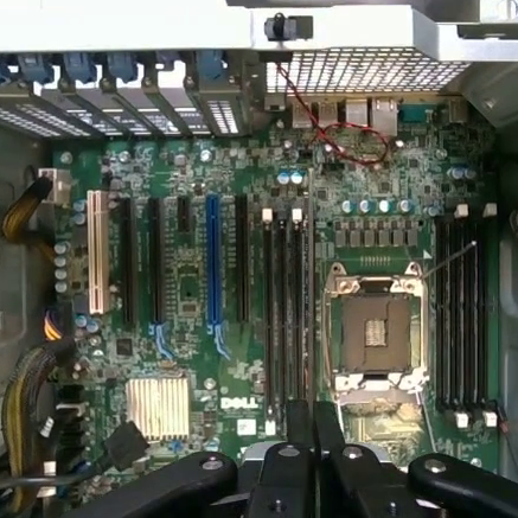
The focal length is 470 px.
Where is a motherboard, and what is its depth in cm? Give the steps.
Location: (241, 275)
Endpoints: (61, 312), (495, 281)
Size in the image = sqrt((495 - 61)**2 + (312 - 281)**2) = 435 px
True size ~ 31.4 cm
Depth = focal length * true size / size in the image = 470 * 31.4 / 435 = 33.9 cm
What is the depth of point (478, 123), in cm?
34.0
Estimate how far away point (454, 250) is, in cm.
33.8
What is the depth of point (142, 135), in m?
0.333
